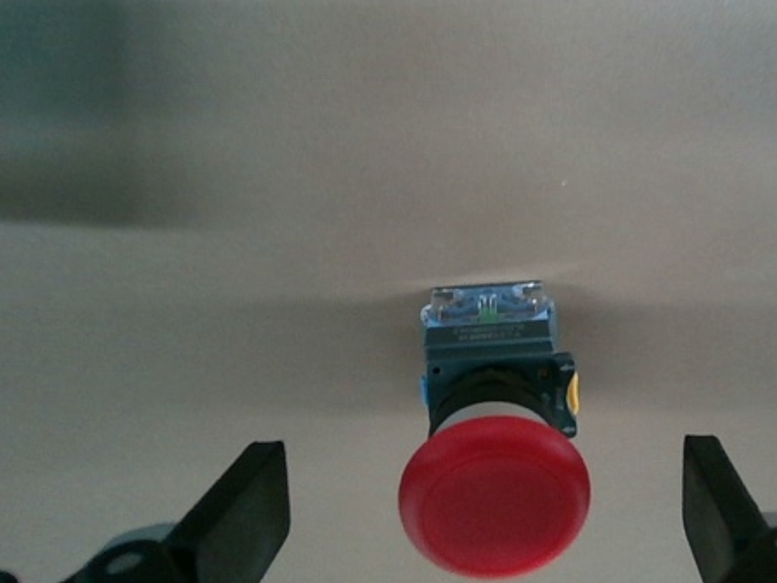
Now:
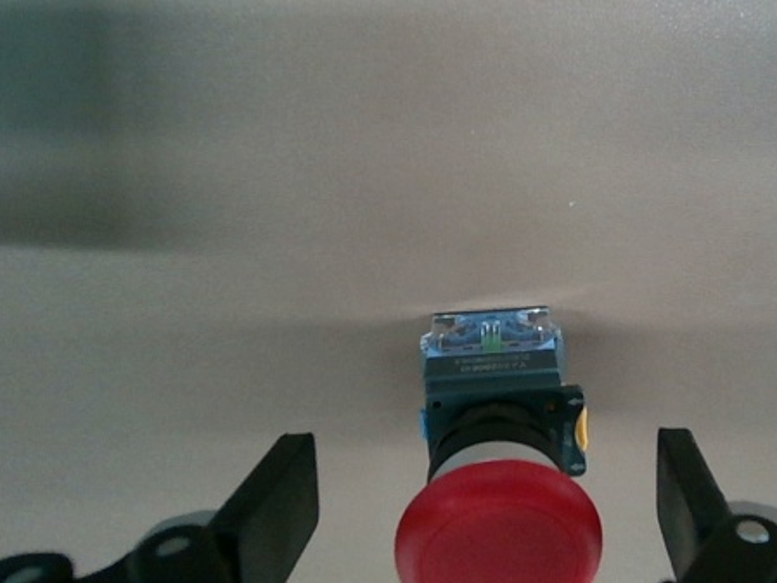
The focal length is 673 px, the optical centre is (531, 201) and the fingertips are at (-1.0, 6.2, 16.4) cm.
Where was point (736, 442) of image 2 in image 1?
[721, 410]
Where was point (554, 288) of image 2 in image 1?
[548, 263]
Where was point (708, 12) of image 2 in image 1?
[694, 0]
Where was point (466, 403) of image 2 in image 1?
[463, 369]
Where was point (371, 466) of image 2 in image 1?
[373, 433]
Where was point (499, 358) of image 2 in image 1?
[495, 328]
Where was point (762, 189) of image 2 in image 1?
[746, 169]
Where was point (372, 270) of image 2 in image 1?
[374, 247]
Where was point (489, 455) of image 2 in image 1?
[486, 412]
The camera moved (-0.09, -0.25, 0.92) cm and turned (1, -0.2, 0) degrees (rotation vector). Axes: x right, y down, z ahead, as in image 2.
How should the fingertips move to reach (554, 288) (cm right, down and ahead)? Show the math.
Same point in image 1: (548, 263)
Lens distortion: small
Corrected for the turn = (548, 263) rotated by (-1, 0.2, 0) degrees = (550, 275)
Disparity in y = 275 − 288 = -13 px
Pixels from centre = 275 − 201 = 74 px
Depth = (focal length × move down − pixels from centre × move ahead) ÷ disparity = (673 × (-0.25) − 74 × 0.92) ÷ (-13) = (-168.25 − 68.08) ÷ (-13) = -236.33 ÷ (-13) = 18.2 cm
Right of the camera = (x − centre x) × depth ÷ focal length = (554 − 531) × 18.2 ÷ 673 = 0.6 cm
Down from the camera = (y − centre y) × depth ÷ focal length = (288 − 201) × 18.2 ÷ 673 = 2.4 cm
From the fingertips = (right, down, depth) − fingertips = (0.6, 2.4, 18.2) − (-1.0, 6.2, 16.4) = (1.6, -3.8, 1.8) cm
Between the fingers? no
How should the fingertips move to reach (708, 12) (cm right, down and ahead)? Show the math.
Same point in image 1: (694, 0)
Lens distortion: small
Corrected for the turn = (694, 0) rotated by (-1, 0.2, 0) degrees = (696, 13)
Disparity in x = 696 − 708 = -12 px
Pixels from centre = 696 − 531 = 165 px
Depth = (focal length × move right − pixels from centre × move ahead) ÷ disparity = (673 × (-0.09) − 165 × 0.92) ÷ (-12) = (-60.57 − 151.8) ÷ (-12) = -212.37 ÷ (-12) = 17.7 cm
Right of the camera = (x − centre x) × depth ÷ focal length = (708 − 531) × 17.7 ÷ 673 = 4.7 cm
Down from the camera = (y − centre y) × depth ÷ focal length = (12 − 201) × 17.7 ÷ 673 = -5.0 cm
From the fingertips = (right, down, depth) − fingertips = (4.7, -5.0, 17.7) − (-1.0, 6.2, 16.4) = (5.7, -11.2, 1.3) cm
Between the fingers? no
